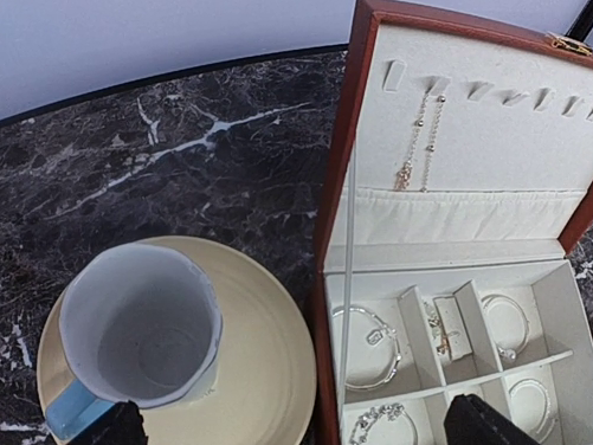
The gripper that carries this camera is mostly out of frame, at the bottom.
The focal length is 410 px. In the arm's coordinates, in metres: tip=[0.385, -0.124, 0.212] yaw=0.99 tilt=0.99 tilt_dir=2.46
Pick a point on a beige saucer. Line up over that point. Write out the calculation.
Beige saucer: at (229, 439)
Going straight down, the gripper lands at: (257, 435)
Error right in the image ≈ -0.020 m
Error up in the image ≈ -0.004 m
Image right, in the arm's axes = (cos(yaw), sin(yaw)) = (cos(0.99), sin(0.99)) = (0.549, 0.836)
Image up, in the arm's axes = (-sin(yaw), cos(yaw)) = (-0.836, 0.549)
Move = error right × image right + error up × image up = -0.020 × (0.549, 0.836) + (-0.004) × (-0.836, 0.549) = (-0.008, -0.019) m
Goal = tip + move = (0.385, -0.124) + (-0.008, -0.019) = (0.377, -0.143) m
Length of the move = √((-0.008)² + (-0.019)²) = 0.021 m
Lined up to begin with (within 0.02 m)? 0.021 ≥ 0.02, so no
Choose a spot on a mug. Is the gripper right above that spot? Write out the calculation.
Mug: at (139, 315)
Going straight down, the gripper lands at: (257, 435)
Error right in the image ≈ -0.080 m
Error up in the image ≈ 0.071 m
Image right, in the arm's axes = (cos(yaw), sin(yaw)) = (cos(0.99), sin(0.99)) = (0.549, 0.836)
Image up, in the arm's axes = (-sin(yaw), cos(yaw)) = (-0.836, 0.549)
Move = error right × image right + error up × image up = -0.080 × (0.549, 0.836) + 0.071 × (-0.836, 0.549) = (-0.103, -0.028) m
Goal = tip + move = (0.385, -0.124) + (-0.103, -0.028) = (0.282, -0.152) m
Length of the move = √((-0.103)² + (-0.028)²) = 0.107 m
Lined up (within 0.02 m)? 0.107 ≥ 0.02, so no
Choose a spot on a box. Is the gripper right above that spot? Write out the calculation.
Box: at (485, 136)
Going straight down, the gripper lands at: (257, 435)
Error right in the image ≈ 0.125 m
Error up in the image ≈ 0.152 m
Image right, in the arm's axes = (cos(yaw), sin(yaw)) = (cos(0.99), sin(0.99)) = (0.549, 0.836)
Image up, in the arm's axes = (-sin(yaw), cos(yaw)) = (-0.836, 0.549)
Move = error right × image right + error up × image up = 0.125 × (0.549, 0.836) + 0.152 × (-0.836, 0.549) = (-0.058, 0.188) m
Goal = tip + move = (0.385, -0.124) + (-0.058, 0.188) = (0.327, 0.064) m
Length of the move = √((-0.058)² + 0.188²) = 0.197 m
Lined up (within 0.02 m)? 0.197 ≥ 0.02, so no
